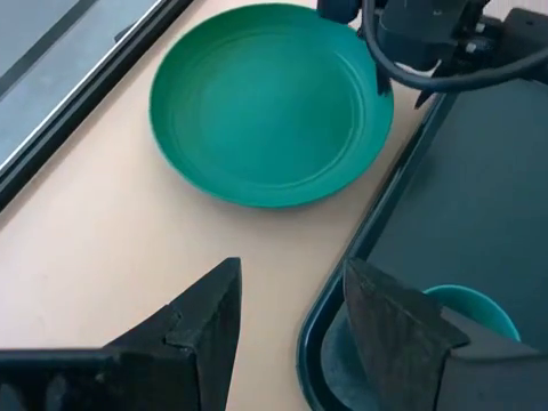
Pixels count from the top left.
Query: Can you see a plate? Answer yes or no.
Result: Yes
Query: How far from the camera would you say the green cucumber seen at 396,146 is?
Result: I can't spot any green cucumber.
